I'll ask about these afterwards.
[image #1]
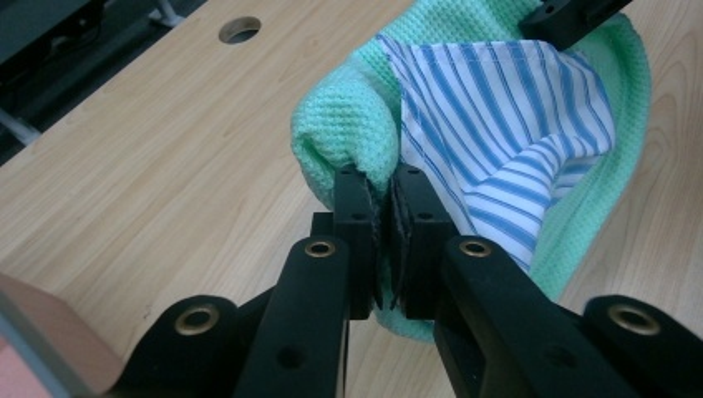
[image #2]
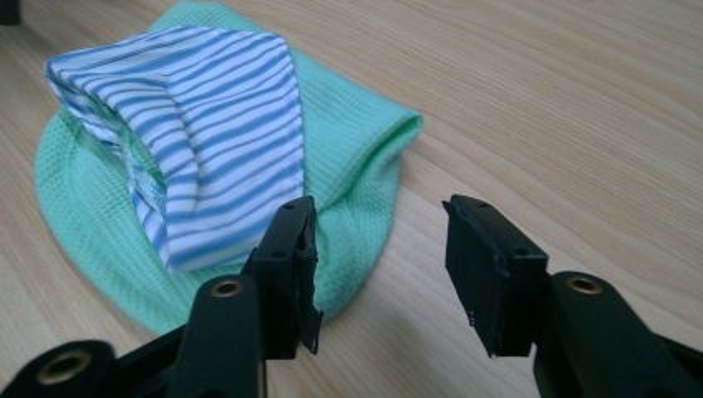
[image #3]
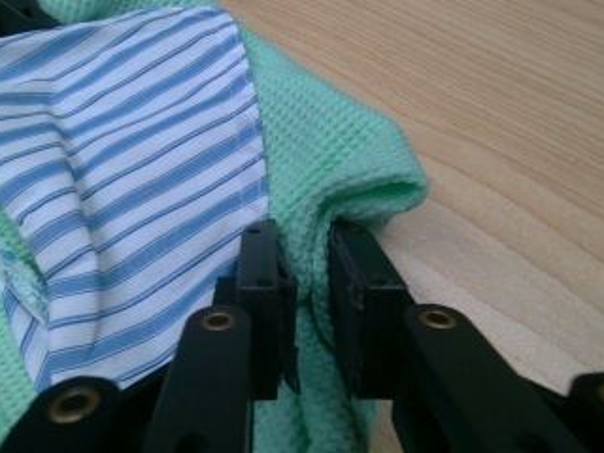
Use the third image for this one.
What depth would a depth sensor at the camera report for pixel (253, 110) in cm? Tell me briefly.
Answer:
The depth at pixel (253, 110) is 10.7 cm.
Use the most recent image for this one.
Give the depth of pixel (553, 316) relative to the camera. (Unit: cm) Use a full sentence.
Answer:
The estimated depth of pixel (553, 316) from the camera is 11.1 cm.
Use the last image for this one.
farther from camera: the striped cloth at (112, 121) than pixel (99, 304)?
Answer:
yes
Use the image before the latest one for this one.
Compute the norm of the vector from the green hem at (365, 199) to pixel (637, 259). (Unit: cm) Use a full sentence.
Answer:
Taking depth into account, the green hem at (365, 199) and pixel (637, 259) are 11.2 cm apart.
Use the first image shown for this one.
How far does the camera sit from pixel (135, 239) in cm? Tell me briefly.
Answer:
Along the camera's viewing axis, pixel (135, 239) is 27.6 cm out.
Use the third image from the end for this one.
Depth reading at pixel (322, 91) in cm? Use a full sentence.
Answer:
The estimated depth of pixel (322, 91) from the camera is 10.9 cm.
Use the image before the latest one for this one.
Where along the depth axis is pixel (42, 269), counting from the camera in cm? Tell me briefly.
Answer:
The depth at pixel (42, 269) is 14.1 cm.
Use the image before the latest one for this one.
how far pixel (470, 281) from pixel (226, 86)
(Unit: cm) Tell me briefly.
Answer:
The Euclidean distance from pixel (470, 281) to pixel (226, 86) measures 13.9 cm.
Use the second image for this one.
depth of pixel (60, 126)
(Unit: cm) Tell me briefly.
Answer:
Pixel (60, 126) sits 17.1 cm from the camera.
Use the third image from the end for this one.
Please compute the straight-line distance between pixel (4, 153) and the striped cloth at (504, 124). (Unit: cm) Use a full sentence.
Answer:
Taking depth into account, pixel (4, 153) and the striped cloth at (504, 124) are 181.7 cm apart.
